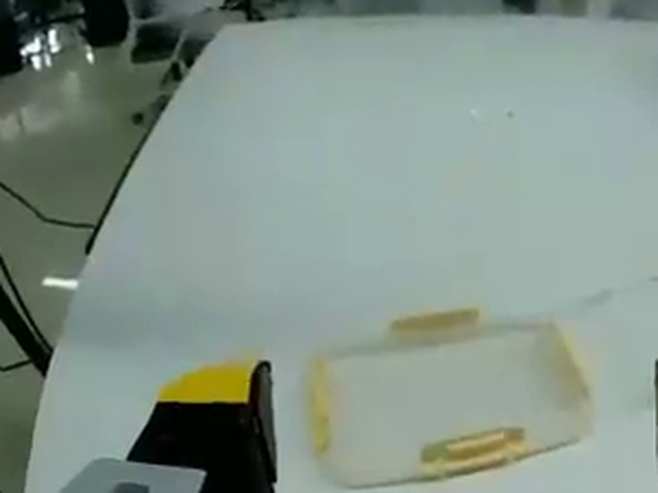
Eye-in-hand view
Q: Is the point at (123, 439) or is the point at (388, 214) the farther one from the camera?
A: The point at (388, 214).
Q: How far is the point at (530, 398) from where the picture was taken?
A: 28.4 centimeters.
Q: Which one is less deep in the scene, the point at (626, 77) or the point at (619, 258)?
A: The point at (619, 258).
